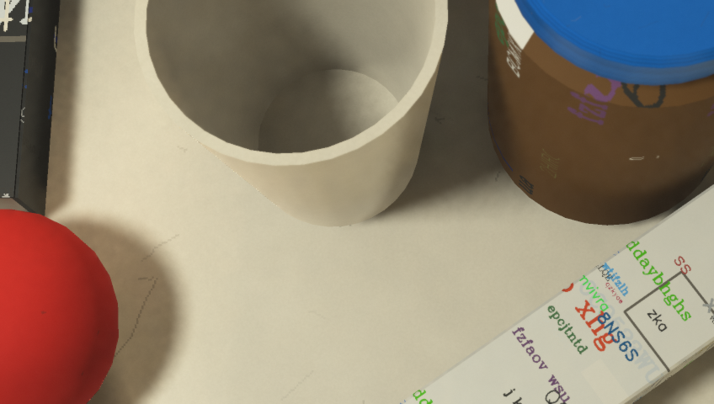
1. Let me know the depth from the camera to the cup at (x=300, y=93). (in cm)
44.2
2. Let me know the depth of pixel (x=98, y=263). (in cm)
40.3
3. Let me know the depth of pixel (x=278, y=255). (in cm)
43.3
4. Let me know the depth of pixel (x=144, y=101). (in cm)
45.0
